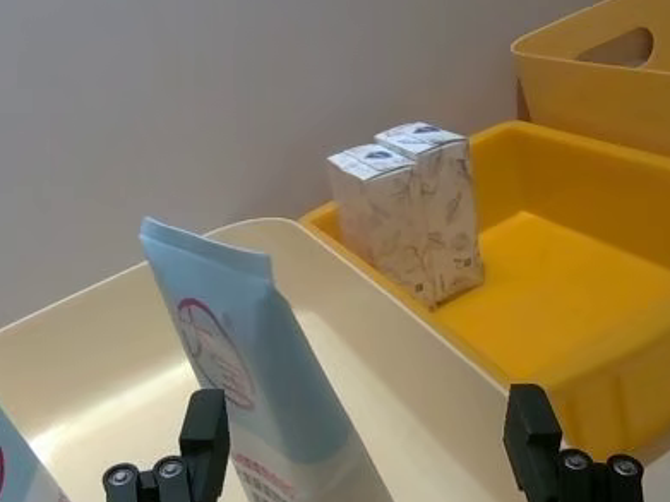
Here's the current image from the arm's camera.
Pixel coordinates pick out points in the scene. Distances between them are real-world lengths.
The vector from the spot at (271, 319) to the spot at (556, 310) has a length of 10.8 inches.
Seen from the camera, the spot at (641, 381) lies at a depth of 10.6 inches.
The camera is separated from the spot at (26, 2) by 14.7 inches.
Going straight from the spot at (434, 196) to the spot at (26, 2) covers 9.9 inches.
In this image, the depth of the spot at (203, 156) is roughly 17.2 inches.
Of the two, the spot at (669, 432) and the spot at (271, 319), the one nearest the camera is the spot at (271, 319).
